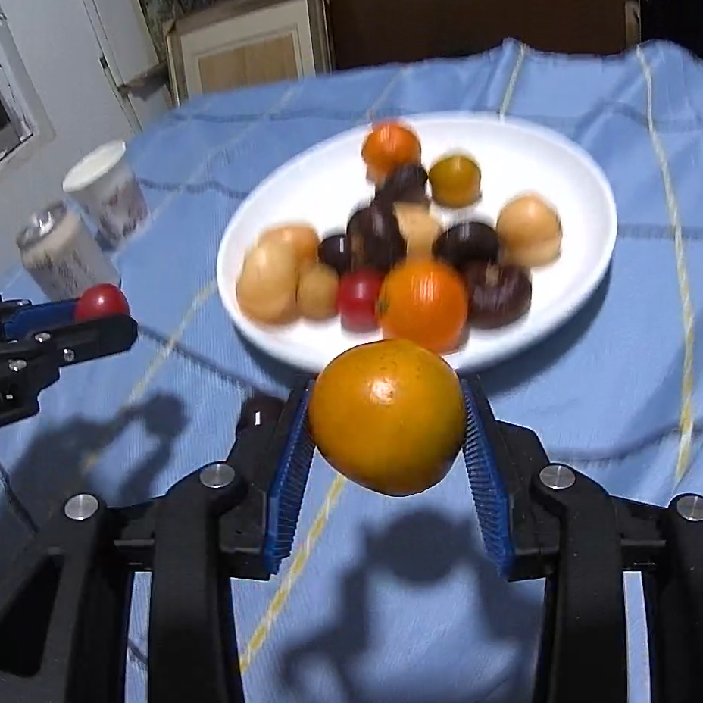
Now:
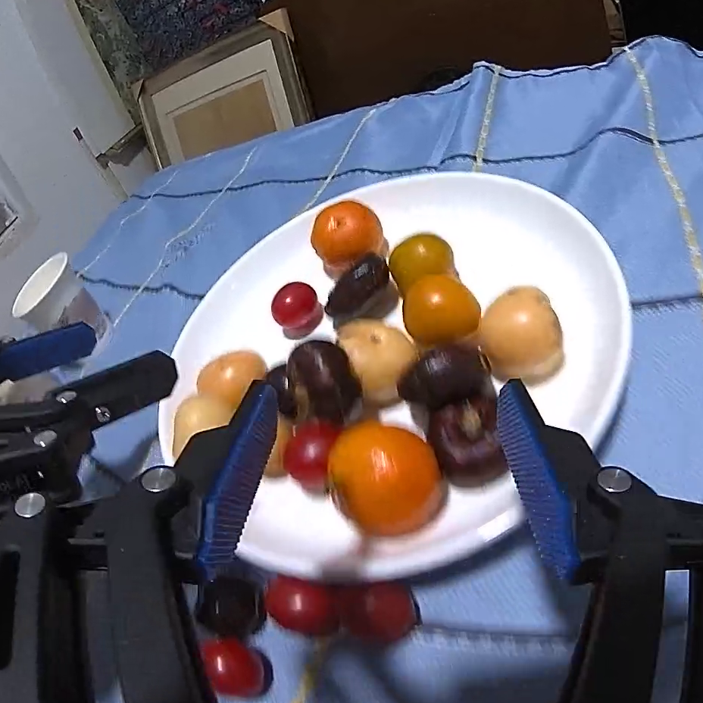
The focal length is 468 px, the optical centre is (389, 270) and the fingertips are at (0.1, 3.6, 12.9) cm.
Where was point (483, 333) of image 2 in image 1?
[500, 223]
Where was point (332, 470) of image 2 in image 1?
[382, 295]
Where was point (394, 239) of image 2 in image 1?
[431, 157]
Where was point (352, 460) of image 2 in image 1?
[402, 284]
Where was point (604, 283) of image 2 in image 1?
[599, 205]
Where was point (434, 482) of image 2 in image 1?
[463, 314]
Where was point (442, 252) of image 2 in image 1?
[472, 170]
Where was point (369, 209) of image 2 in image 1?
[412, 134]
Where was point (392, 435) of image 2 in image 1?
[433, 270]
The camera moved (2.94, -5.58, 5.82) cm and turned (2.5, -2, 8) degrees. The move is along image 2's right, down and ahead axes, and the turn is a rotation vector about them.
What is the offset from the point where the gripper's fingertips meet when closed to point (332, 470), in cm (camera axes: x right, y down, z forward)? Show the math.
In image 1: (382, 295)
Lens distortion: too large to triangulate
Estimated depth ≈ 16.5 cm
Right of the camera ≈ -2.1 cm
Down from the camera ≈ 7.6 cm
From the fingertips = (right, down, depth) − fingertips = (-2.1, 7.6, 16.5) − (0.1, 3.6, 12.9) = (-2.2, 4.0, 3.6) cm
Between the fingers? no
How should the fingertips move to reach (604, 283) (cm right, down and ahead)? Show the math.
In image 1: (599, 205)
Lens distortion: too large to triangulate
Estimated depth ≈ 20.4 cm
Right of the camera ≈ 10.2 cm
Down from the camera ≈ 0.6 cm
From the fingertips = (right, down, depth) − fingertips = (10.2, 0.6, 20.4) − (0.1, 3.6, 12.9) = (10.1, -3.0, 7.5) cm
Between the fingers? no
